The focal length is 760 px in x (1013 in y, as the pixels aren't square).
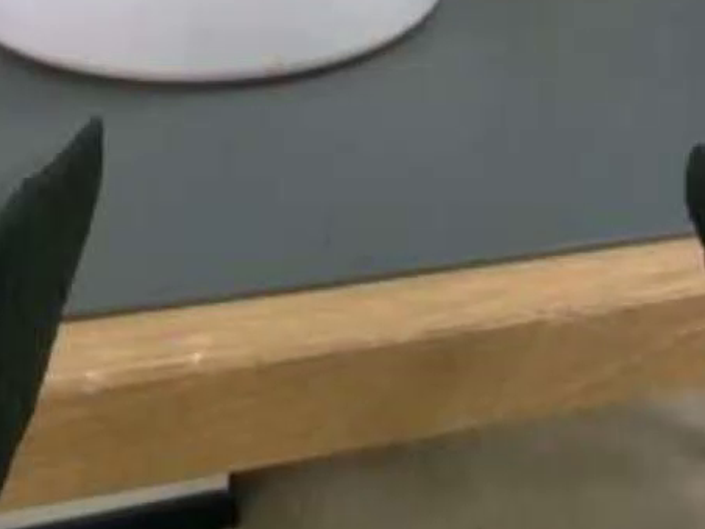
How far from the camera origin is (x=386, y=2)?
0.238m

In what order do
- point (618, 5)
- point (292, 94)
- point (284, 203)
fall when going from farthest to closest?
point (618, 5) > point (292, 94) > point (284, 203)

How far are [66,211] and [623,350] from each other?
0.432 ft

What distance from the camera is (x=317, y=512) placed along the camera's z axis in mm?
1129

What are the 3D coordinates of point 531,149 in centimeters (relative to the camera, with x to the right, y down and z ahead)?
(5.1, -2.5, 21.6)

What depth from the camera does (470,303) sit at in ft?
0.570

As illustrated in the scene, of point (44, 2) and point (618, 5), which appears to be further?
point (618, 5)

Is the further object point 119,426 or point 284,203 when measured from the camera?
point 284,203

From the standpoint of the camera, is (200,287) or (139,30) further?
(139,30)

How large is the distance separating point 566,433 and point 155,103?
1.147 meters

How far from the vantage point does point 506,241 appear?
7.34 inches

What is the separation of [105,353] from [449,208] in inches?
3.47

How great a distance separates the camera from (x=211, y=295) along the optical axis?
0.167 m

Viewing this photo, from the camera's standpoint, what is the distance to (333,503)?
3.735 feet

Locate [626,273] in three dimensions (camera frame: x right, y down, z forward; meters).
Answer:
(0.066, 0.001, 0.184)

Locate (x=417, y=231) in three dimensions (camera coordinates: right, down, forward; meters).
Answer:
(0.016, -0.006, 0.186)

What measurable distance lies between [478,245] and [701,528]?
111.4 centimetres

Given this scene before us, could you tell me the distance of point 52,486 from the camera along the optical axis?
16.3 centimetres

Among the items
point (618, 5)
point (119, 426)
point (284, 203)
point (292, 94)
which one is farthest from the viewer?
point (618, 5)

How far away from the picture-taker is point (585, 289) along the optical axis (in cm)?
18.0

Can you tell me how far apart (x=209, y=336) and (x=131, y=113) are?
7.7cm

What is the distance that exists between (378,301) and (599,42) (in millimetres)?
148

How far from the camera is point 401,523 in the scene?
1.125m
